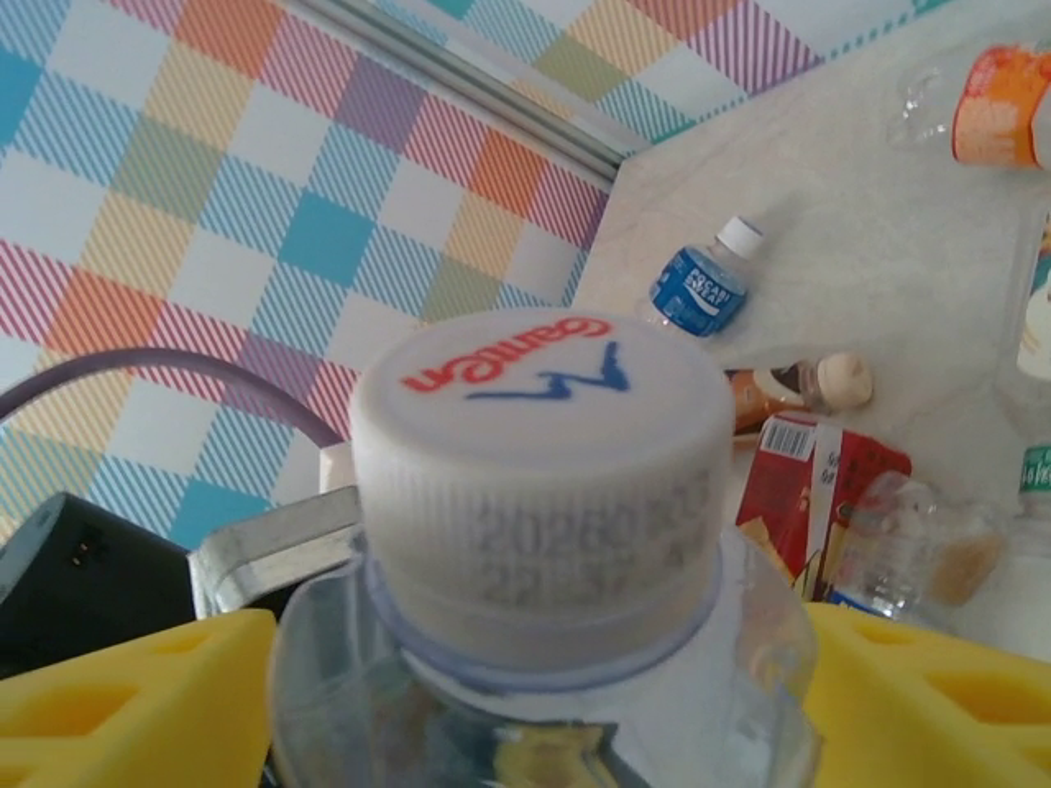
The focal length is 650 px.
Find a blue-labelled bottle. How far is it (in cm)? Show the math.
Location: (698, 294)
Endpoints: (675, 255), (741, 304)
Apparent size = √((741 − 675)² + (304 − 255)²) = 82 px
True size ≈ 6.4 cm
Depth = focal length × true size / apparent size = 650 × 6.4 / 82 = 50.7 cm
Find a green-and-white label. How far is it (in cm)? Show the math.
Location: (1038, 455)
Endpoints: (1035, 447), (1035, 491)
Apparent size = 491 − 447 = 44 px
True size ≈ 1.8 cm
Depth = focal length × true size / apparent size = 650 × 1.8 / 44 = 26.6 cm
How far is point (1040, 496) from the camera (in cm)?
25.1
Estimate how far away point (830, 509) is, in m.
0.320
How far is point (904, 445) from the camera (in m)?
0.357
